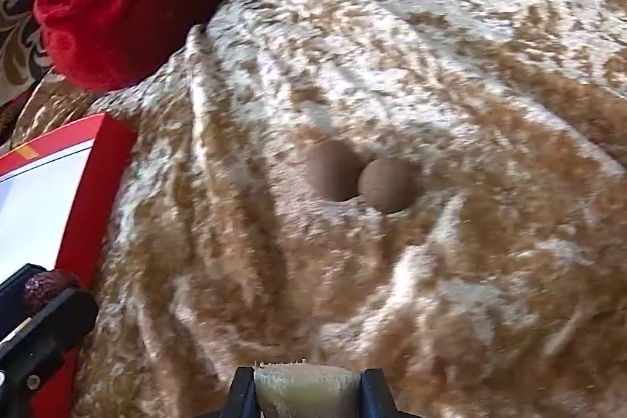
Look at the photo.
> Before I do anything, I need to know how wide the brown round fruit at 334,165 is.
0.021 m.
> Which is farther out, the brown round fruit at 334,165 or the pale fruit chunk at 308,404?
The brown round fruit.
